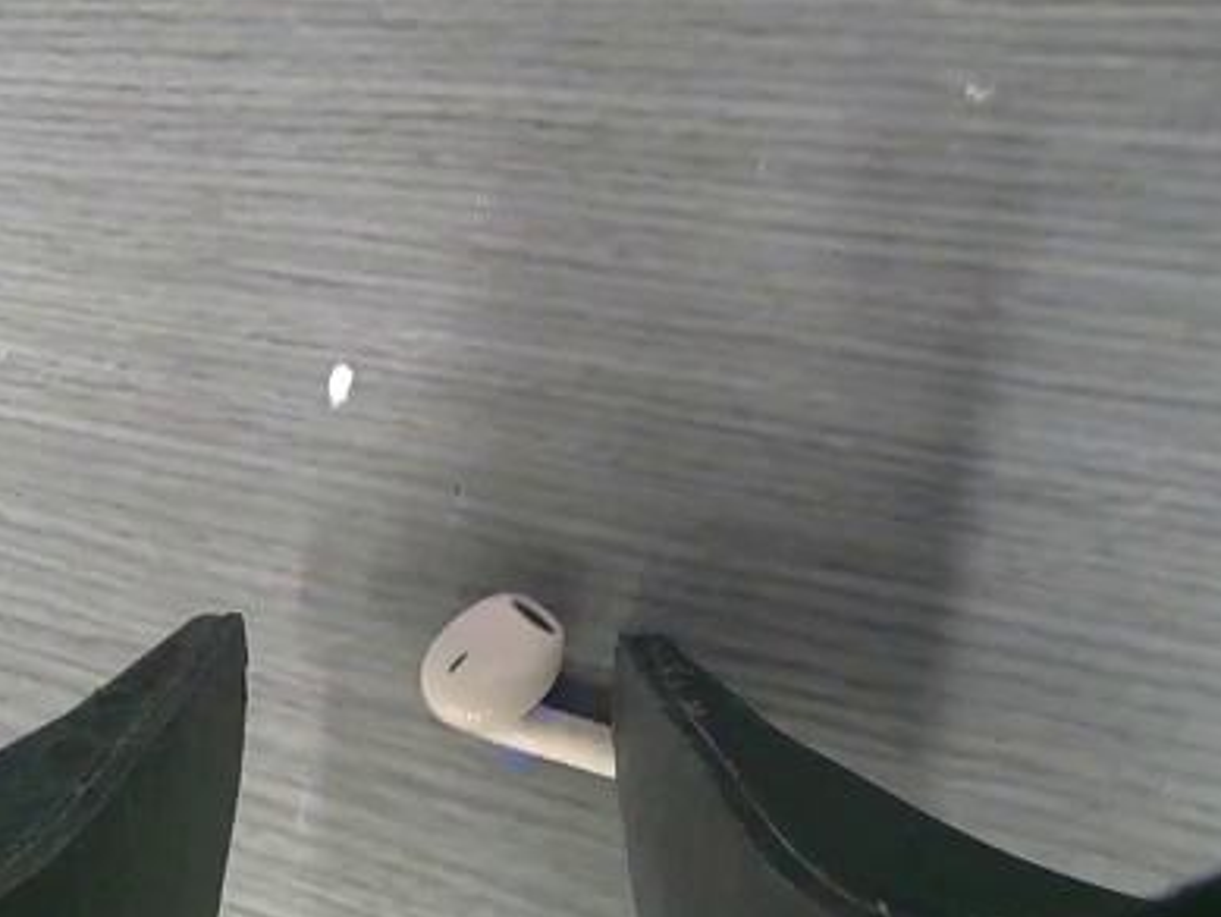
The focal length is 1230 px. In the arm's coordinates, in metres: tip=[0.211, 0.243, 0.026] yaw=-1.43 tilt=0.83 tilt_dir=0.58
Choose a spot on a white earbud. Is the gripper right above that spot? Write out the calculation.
White earbud: pixel (494, 661)
Where the gripper would land: (433, 663)
Gap right in the picture ≈ 0.007 m
Gap up in the picture ≈ 0.001 m
Picture right, in the arm's axes = (cos(yaw), sin(yaw)) = (cos(-1.43), sin(-1.43)) = (0.140, -0.990)
Picture up, in the arm's axes = (-sin(yaw), cos(yaw)) = (0.990, 0.140)
Move = gap right × picture right + gap up × picture up = 0.007 × (0.140, -0.990) + 0.001 × (0.990, 0.140) = (0.002, -0.007) m
Goal = tip + move = (0.211, 0.243) + (0.002, -0.007) = (0.213, 0.236) m
Distance to move = √(0.002² + (-0.007)²) = 0.007 m
Lined up (within 0.02 m)? 0.007 < 0.02, so yes
